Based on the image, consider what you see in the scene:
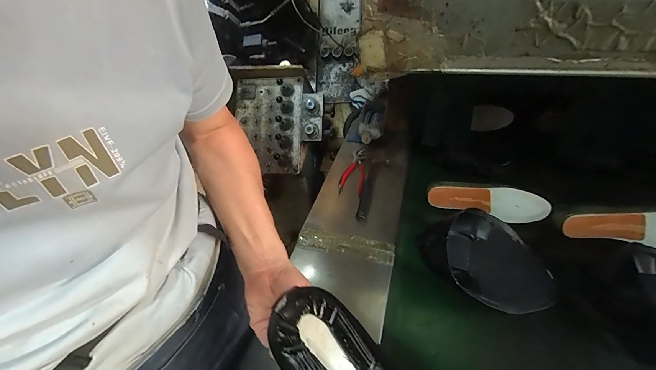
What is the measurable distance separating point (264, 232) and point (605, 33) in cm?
48.3

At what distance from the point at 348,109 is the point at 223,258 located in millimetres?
978

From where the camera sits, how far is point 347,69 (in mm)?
1215

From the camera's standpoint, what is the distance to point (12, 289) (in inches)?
7.38

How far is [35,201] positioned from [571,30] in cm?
53.8

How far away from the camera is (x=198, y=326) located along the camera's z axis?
1.157ft

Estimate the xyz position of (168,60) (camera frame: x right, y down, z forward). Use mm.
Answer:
(-129, -100, 226)

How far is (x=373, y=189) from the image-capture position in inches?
29.25

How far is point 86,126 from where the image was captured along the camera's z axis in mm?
180

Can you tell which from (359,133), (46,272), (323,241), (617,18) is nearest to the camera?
(46,272)

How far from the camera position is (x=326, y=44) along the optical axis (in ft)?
4.167

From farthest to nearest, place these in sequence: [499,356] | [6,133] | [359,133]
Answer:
[359,133] → [499,356] → [6,133]

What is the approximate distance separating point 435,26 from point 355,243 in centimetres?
44.4

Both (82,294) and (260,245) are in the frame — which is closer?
(82,294)

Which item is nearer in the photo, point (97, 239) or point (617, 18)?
point (97, 239)

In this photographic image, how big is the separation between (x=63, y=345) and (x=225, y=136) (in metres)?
0.264

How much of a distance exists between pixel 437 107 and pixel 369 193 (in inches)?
15.51

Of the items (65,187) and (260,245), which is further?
(260,245)

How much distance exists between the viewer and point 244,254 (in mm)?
362

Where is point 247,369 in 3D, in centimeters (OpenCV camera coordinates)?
(-13.0, 30.0, 45.5)

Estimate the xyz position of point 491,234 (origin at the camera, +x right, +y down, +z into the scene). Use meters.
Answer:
(0.354, 0.107, 0.605)

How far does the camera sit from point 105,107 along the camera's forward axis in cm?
19.1

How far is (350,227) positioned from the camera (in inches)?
26.39
